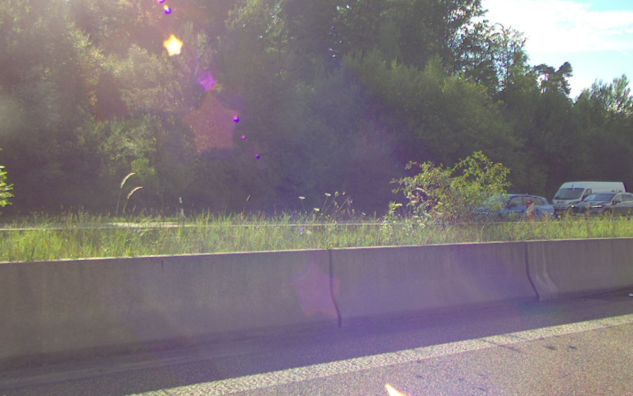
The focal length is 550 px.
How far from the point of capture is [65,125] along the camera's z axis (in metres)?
26.0

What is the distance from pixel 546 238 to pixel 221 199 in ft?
72.3

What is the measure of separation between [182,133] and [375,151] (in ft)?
36.1

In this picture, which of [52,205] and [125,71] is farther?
[125,71]

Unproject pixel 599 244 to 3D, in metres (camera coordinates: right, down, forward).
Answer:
(4.71, 0.74, 9.49)

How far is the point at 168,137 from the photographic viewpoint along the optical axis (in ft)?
92.9

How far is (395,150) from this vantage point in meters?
35.3

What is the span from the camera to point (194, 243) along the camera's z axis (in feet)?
19.8

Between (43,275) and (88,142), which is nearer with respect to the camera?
(43,275)

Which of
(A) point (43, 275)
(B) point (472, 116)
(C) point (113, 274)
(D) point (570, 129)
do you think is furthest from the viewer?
(D) point (570, 129)

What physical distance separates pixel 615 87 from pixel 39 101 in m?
83.3

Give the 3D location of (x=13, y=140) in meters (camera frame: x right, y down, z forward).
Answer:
(-12.39, -2.27, 21.59)

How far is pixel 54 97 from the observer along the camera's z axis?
24.0 m

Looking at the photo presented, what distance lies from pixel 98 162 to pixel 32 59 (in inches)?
222

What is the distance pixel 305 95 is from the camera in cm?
3658

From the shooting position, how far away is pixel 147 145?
28.6m

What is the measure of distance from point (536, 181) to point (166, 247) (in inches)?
1637

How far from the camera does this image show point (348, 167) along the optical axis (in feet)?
105

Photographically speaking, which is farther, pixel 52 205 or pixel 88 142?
pixel 88 142

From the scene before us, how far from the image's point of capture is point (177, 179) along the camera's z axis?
27595 millimetres

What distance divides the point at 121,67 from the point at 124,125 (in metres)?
8.93

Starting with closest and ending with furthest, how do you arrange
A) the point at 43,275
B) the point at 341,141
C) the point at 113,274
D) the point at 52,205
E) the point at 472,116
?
1. the point at 43,275
2. the point at 113,274
3. the point at 52,205
4. the point at 341,141
5. the point at 472,116

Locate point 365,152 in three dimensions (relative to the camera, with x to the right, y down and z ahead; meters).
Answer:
(2.75, -2.51, 31.56)
